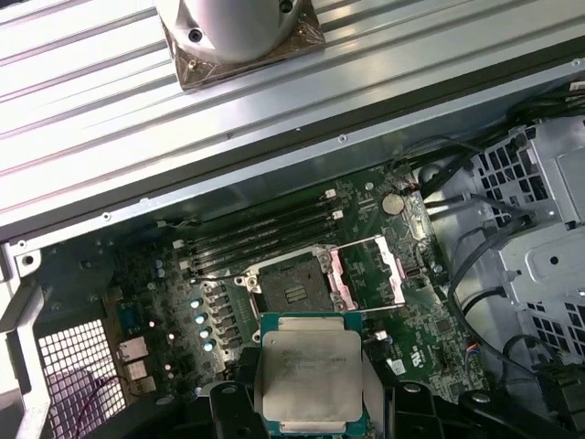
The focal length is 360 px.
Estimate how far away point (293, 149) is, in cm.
20.1
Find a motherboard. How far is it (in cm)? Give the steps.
Pixel: (345, 244)
Edges: (122, 358), (448, 275)
Span in the image = √((448 − 122)² + (358 − 275)²) = 336 px
Real span ≈ 30.1 cm
Distance from the camera = focal length × real span / span in the image = 360 × 30.1 / 336 = 32.2 cm
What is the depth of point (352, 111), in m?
0.202
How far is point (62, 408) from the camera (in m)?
0.233
